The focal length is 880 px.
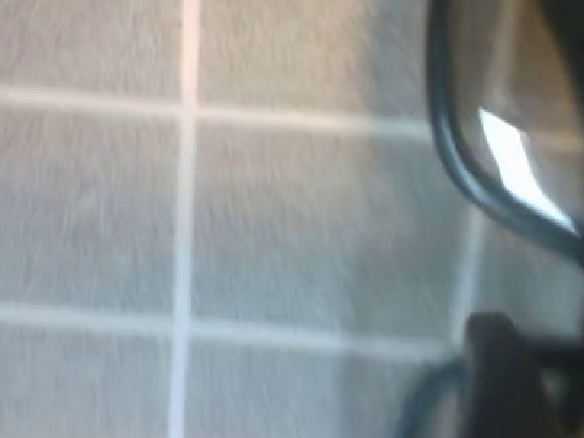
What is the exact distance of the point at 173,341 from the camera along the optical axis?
0.523 feet

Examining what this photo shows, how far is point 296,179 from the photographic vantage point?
0.148 meters

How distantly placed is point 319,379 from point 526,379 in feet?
0.223

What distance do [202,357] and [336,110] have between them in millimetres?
51

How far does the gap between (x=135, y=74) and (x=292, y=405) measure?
0.213ft

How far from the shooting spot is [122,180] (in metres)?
0.152

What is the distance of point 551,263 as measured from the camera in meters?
0.147

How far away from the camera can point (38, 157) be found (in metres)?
0.152

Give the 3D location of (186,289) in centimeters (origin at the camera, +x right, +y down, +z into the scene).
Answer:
(-1.9, 1.2, 15.7)

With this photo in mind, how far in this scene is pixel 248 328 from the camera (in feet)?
0.516

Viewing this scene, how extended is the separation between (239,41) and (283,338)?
5.3cm

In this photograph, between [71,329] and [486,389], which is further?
[71,329]

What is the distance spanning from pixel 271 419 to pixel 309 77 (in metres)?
0.063

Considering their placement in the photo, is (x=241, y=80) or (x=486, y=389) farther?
(x=241, y=80)

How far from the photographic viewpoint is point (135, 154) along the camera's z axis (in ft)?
0.494

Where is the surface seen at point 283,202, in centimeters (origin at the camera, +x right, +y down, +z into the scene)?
(-0.1, -0.3, 15.0)

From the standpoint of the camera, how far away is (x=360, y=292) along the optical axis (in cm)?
15.2

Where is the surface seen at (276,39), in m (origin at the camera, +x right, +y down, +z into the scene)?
(-0.003, -0.029, 0.142)

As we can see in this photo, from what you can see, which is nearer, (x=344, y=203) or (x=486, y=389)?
(x=486, y=389)

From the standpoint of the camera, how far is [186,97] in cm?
14.6
